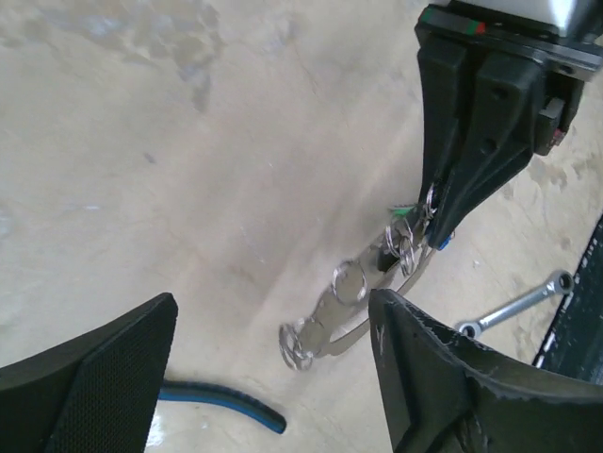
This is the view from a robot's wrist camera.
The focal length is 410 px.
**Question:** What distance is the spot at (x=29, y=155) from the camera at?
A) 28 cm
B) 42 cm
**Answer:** A)

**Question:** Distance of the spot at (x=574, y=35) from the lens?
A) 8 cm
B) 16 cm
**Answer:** B)

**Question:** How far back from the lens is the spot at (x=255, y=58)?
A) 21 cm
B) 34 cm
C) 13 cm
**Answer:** B)

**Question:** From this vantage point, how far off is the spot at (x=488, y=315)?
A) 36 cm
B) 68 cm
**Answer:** A)

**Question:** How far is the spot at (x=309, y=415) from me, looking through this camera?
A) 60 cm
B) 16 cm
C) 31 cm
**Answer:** C)

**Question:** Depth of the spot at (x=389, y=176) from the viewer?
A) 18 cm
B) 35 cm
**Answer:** B)

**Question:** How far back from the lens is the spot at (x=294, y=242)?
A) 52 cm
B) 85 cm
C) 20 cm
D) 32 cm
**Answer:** D)

